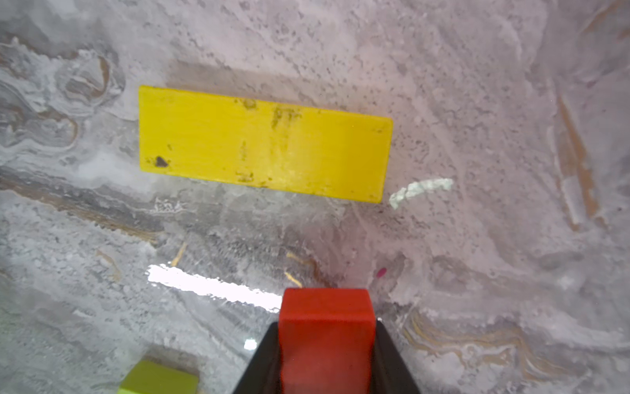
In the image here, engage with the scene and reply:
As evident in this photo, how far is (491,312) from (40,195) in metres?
0.20

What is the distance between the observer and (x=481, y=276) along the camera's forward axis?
0.11m

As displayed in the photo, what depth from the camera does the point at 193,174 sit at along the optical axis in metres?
0.10

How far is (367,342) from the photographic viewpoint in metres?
0.08

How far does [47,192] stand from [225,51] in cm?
9.7

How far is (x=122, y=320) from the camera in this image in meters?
0.13

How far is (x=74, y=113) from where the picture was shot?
11.0 centimetres

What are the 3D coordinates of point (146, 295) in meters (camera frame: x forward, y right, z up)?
(0.126, -0.077, -0.042)

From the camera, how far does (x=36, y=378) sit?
0.460 feet

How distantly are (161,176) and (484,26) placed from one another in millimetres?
138

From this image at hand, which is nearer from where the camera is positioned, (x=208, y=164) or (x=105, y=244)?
(x=208, y=164)

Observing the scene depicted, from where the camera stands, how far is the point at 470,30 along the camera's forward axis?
0.306ft

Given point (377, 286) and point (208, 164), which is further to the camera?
point (377, 286)

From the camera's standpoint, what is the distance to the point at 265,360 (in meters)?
0.08

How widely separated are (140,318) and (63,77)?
0.332 feet

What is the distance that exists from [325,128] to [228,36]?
5.1 cm

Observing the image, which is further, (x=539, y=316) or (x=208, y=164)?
(x=539, y=316)

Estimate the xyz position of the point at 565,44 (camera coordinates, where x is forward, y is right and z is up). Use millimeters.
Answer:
(92, 92, 52)

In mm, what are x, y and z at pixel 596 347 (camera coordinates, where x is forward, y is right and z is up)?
(117, 127, -63)

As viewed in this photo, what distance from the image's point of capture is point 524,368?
122 mm
